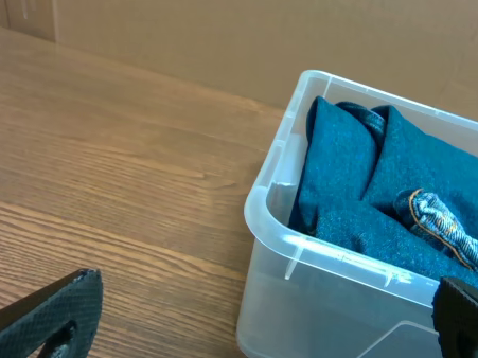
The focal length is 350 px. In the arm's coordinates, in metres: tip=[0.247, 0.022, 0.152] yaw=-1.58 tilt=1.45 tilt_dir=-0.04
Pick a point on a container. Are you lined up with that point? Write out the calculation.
Container: pixel (334, 304)
Going straight down, the gripper lands: below the picture
Offset right in the picture ≈ 0.057 m
Offset up in the picture ≈ 0.054 m
Picture right, in the arm's axes = (cos(yaw), sin(yaw)) = (cos(-1.58), sin(-1.58)) = (-0.009, -1.000)
Picture up, in the arm's axes = (-sin(yaw), cos(yaw)) = (1.000, -0.009)
Move = offset right × picture right + offset up × picture up = 0.057 × (-0.009, -1.000) + 0.054 × (1.000, -0.009) = (0.053, -0.057) m
Target = tip + move = (0.247, 0.022) + (0.053, -0.057) = (0.300, -0.035) m
Length of the move = √(0.053² + (-0.057)²) = 0.078 m
Lined up (within 0.02 m)? 0.078 ≥ 0.02, so no
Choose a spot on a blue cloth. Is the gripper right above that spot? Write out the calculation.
Blue cloth: pixel (374, 160)
Going straight down, the gripper lands: below the picture
Offset right in the picture ≈ 0.092 m
Offset up in the picture ≈ 0.159 m
Picture right, in the arm's axes = (cos(yaw), sin(yaw)) = (cos(-1.58), sin(-1.58)) = (-0.009, -1.000)
Picture up, in the arm's axes = (-sin(yaw), cos(yaw)) = (1.000, -0.009)
Move = offset right × picture right + offset up × picture up = 0.092 × (-0.009, -1.000) + 0.159 × (1.000, -0.009) = (0.158, -0.093) m
Target = tip + move = (0.247, 0.022) + (0.158, -0.093) = (0.405, -0.071) m
Length of the move = √(0.158² + (-0.093)²) = 0.183 m
Lined up (within 0.02 m)? 0.183 ≥ 0.02, so no
